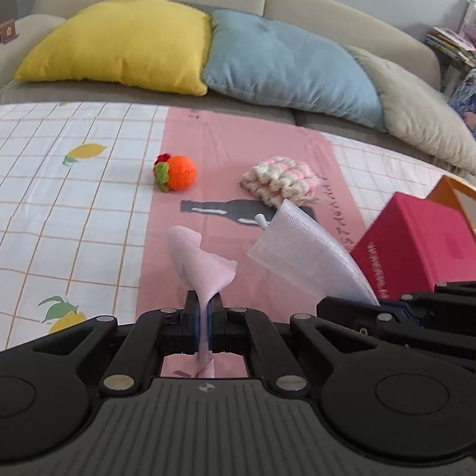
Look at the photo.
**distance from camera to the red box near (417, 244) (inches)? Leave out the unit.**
7.7

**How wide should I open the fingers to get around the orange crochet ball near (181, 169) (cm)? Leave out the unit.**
3.5

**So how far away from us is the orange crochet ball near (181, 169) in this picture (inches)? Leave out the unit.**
13.2

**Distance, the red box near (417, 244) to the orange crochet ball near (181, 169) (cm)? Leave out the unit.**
25.8

